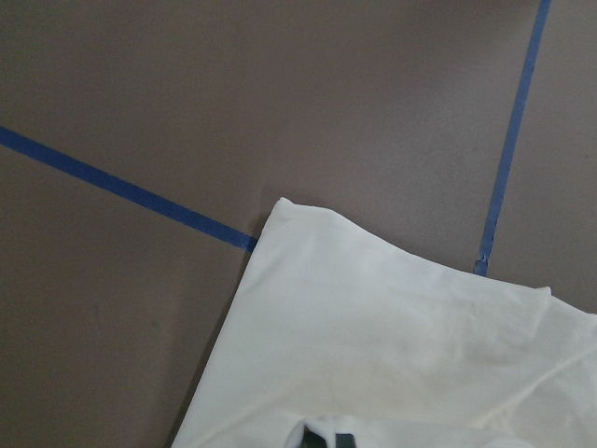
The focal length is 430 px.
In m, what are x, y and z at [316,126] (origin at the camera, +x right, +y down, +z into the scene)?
(0.013, -0.072, 0.311)

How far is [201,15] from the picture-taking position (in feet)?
1.009

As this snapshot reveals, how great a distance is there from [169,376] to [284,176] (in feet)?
0.475

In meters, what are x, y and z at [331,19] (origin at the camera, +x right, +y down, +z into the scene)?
(0.025, -0.159, 0.333)

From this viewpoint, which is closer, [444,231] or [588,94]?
[444,231]

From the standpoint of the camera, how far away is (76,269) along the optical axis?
0.253 m

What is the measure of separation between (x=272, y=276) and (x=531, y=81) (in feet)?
0.932

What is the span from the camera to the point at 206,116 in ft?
0.959

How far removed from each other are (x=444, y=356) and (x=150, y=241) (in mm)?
204

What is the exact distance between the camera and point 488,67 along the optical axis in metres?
0.362

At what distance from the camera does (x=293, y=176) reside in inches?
11.75

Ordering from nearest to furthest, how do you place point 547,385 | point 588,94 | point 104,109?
point 104,109 → point 547,385 → point 588,94

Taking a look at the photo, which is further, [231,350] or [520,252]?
[520,252]

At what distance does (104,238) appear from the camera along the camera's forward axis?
0.260 metres

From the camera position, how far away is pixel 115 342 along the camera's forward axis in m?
0.250

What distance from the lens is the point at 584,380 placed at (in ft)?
1.024

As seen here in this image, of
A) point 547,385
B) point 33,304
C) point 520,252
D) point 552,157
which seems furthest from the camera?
point 552,157

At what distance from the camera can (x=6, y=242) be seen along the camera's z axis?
0.247 m

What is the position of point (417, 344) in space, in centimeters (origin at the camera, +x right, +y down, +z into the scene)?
(7.8, 7.8, 28.5)

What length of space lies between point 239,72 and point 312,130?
0.065 m

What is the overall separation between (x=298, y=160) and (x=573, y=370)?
0.816 ft

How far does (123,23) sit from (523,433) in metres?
0.387

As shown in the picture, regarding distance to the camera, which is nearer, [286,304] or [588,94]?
[286,304]
